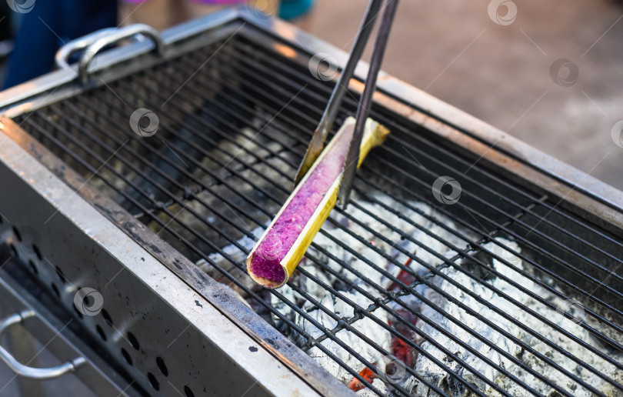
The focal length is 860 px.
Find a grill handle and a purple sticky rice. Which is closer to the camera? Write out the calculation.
Grill handle: at (116, 39), depth ≈ 111.9 cm
Purple sticky rice: at (298, 213), depth ≈ 93.4 cm
Comparison: 93.4 < 111.9
Answer: purple sticky rice
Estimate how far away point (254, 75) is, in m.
1.213
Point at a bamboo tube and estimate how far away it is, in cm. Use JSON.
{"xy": [307, 208], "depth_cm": 94.1}
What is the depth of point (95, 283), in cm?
94.0
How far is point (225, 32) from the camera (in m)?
1.283
